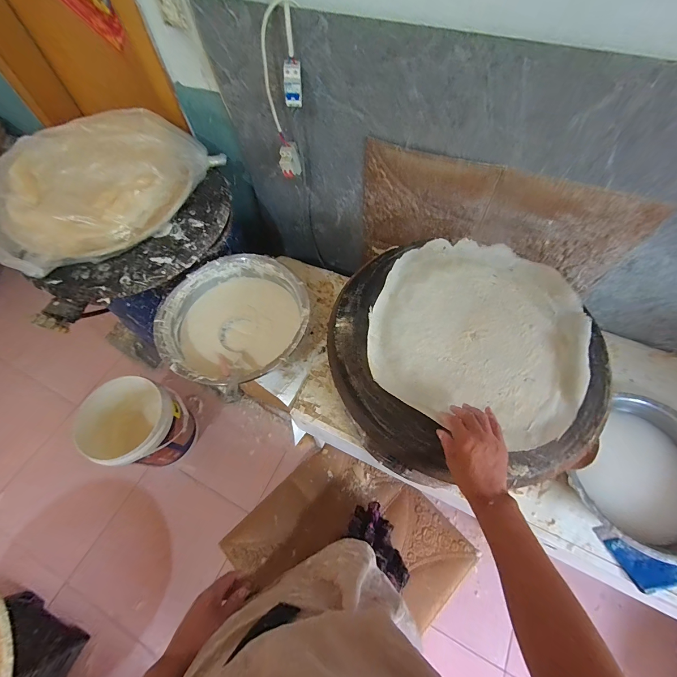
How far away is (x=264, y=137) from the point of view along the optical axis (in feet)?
3.179

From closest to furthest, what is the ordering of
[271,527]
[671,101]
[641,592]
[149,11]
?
1. [671,101]
2. [641,592]
3. [149,11]
4. [271,527]

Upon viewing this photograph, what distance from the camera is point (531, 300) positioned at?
0.691 m

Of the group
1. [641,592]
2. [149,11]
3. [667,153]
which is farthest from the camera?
[149,11]

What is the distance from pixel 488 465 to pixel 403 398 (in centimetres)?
17.3

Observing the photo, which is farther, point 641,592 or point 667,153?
point 641,592

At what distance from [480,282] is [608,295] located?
0.457m

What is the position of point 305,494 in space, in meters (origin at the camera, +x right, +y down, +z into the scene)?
(-0.132, 0.634, 1.289)

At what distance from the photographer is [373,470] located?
1.307 m

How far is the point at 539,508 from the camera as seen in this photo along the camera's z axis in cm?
75.1

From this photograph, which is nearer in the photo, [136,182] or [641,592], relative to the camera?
[641,592]

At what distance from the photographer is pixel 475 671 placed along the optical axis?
93.7cm

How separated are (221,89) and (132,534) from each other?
1.589m

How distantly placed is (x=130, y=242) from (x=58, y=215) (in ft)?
0.529

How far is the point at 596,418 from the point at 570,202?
47.8 cm

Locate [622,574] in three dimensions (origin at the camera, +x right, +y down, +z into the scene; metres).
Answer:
(0.614, 0.509, 0.684)

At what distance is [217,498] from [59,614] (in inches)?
23.51

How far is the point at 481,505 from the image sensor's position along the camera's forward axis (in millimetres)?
441

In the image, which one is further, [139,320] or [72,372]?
[72,372]

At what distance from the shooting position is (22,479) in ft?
4.275

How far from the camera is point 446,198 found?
83.0cm

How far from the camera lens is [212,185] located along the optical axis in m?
0.999

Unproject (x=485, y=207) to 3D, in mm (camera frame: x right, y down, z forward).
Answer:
(378, -336, 811)
